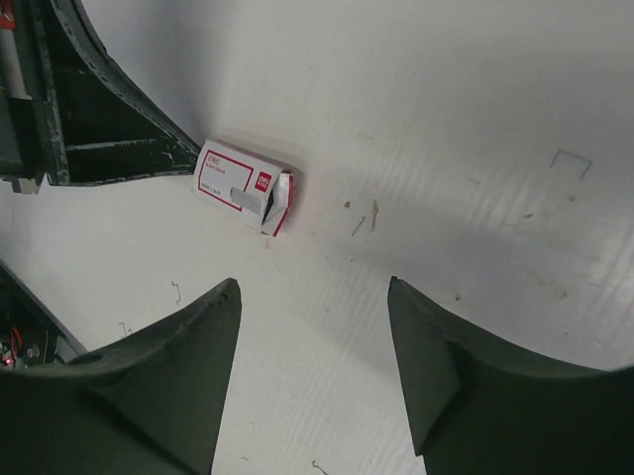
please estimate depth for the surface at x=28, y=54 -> 16 centimeters
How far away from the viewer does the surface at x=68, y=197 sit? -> 36 centimeters
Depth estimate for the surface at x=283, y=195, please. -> 22 centimeters
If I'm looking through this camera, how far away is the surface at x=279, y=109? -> 23 centimeters
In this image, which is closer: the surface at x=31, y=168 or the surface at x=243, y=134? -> The surface at x=31, y=168
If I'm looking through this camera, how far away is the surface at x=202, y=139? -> 26 centimeters
